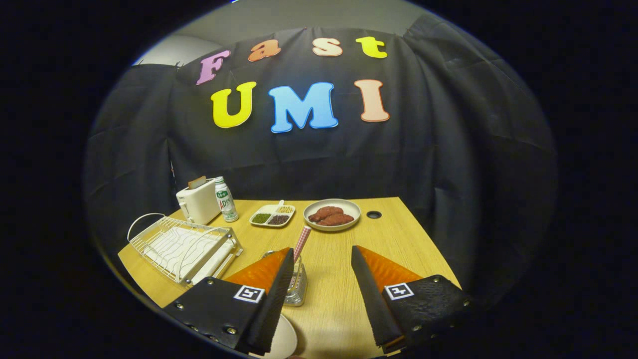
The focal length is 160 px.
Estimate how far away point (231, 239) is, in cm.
37.0
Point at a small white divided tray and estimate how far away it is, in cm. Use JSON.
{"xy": [269, 210], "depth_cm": 62.4}
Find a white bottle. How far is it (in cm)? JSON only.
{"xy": [222, 192], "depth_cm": 51.2}
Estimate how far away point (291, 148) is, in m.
0.809
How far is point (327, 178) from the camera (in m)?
0.860
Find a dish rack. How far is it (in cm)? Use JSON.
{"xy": [200, 248], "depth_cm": 36.6}
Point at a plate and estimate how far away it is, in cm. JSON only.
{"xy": [351, 208], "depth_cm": 60.6}
